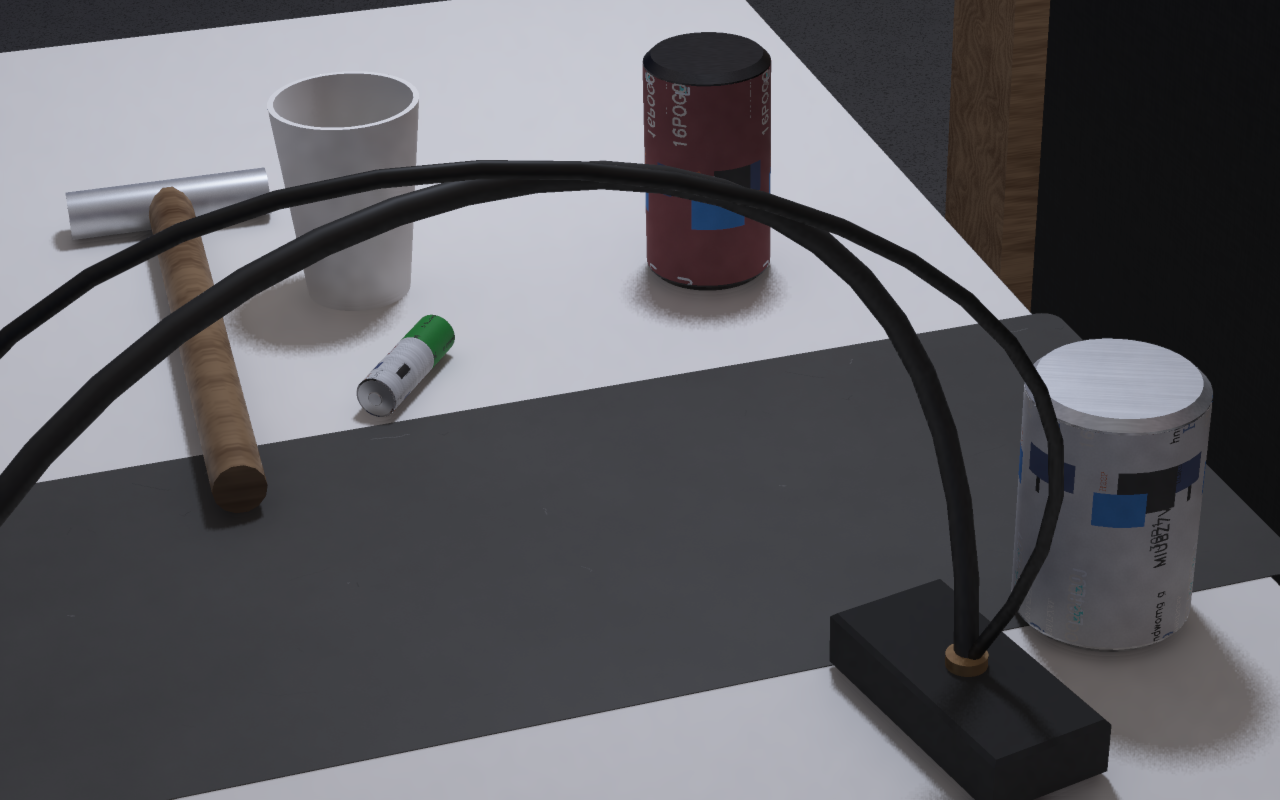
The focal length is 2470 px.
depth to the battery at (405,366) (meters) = 1.20
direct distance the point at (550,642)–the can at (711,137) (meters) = 0.34
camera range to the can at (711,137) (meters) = 1.25
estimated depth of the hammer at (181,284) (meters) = 1.26
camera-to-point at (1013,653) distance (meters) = 0.97
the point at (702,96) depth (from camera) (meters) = 1.24
